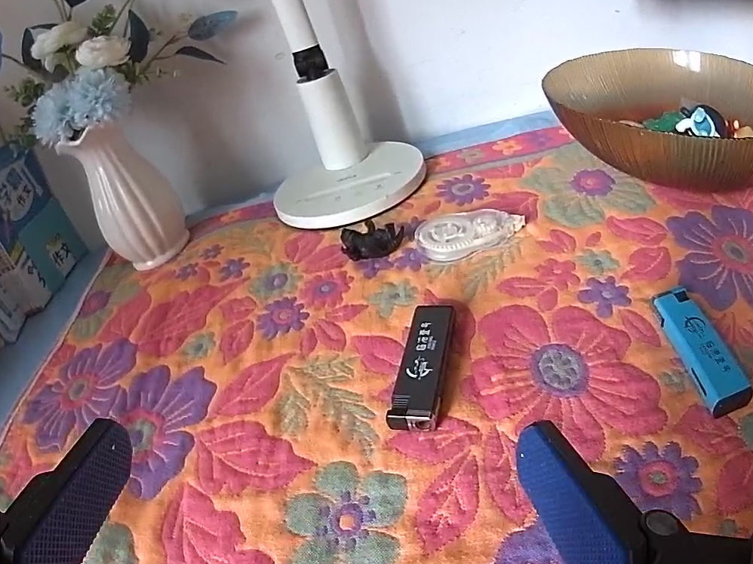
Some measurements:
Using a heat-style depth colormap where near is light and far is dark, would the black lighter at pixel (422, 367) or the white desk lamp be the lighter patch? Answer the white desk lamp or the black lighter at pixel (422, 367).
the black lighter
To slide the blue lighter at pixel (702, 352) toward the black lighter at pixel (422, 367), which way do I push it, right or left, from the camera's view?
left
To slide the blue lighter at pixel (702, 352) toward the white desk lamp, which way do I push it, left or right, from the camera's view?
left
